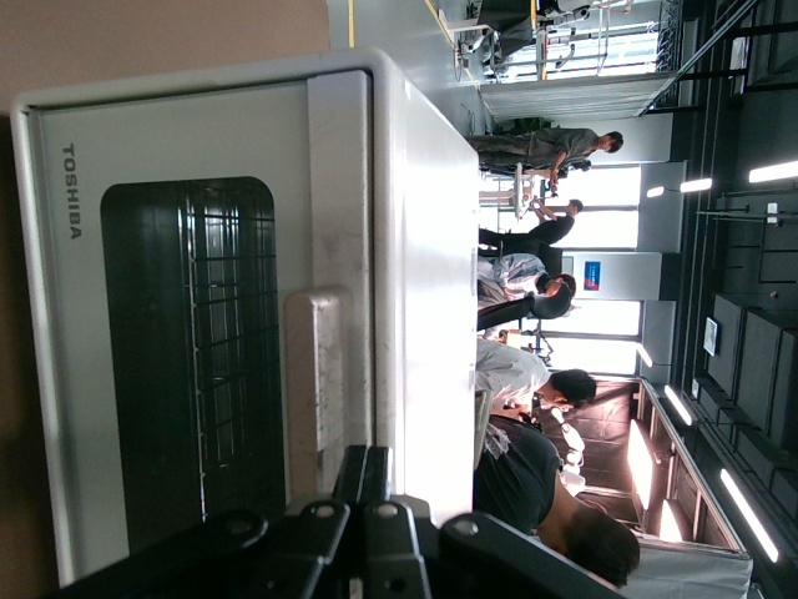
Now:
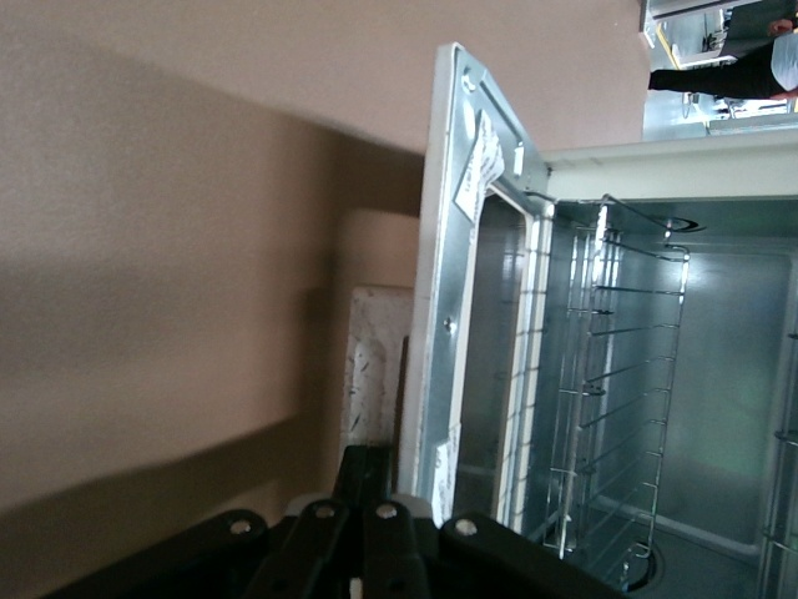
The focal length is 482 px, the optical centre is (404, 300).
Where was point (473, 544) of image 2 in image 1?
on the gripper
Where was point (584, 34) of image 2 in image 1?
out of view
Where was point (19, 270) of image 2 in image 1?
out of view
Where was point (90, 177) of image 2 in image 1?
out of view
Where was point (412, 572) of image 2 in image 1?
on the gripper
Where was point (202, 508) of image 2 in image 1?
out of view
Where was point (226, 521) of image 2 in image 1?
on the gripper
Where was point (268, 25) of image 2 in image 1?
out of view
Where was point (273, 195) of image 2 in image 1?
out of view
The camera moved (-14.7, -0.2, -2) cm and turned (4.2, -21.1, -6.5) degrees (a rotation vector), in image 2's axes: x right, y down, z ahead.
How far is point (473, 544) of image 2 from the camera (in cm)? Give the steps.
Match in image 1: it moves with the camera, so can't triangulate
Depth by eye ≈ 9.6 cm
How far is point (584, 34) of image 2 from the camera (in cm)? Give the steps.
Match in image 1: out of view, so can't triangulate
Depth by eye ≈ 42.2 cm
